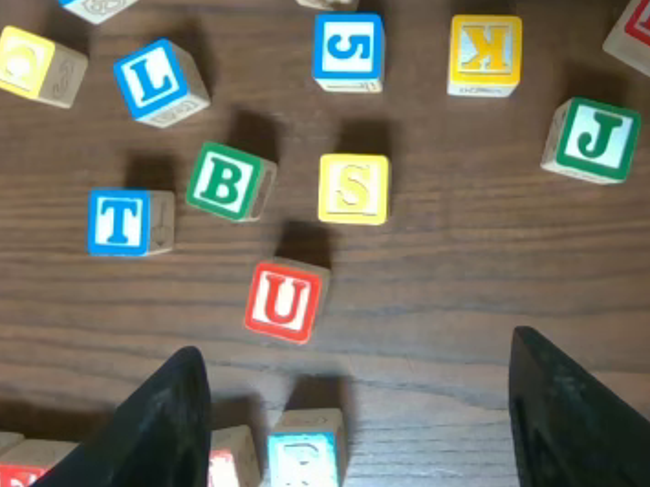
(1) From the camera's viewpoint, should the yellow block at <354, 174> be moved right or left to close the sideways gap to the yellow-edged block at <484, 35>?
Solution: Right.
(2) If the yellow-edged block at <484, 35> tows the yellow block at <354, 174> behind it, which way is the pair heading in the image, right or left?
Solution: Right.
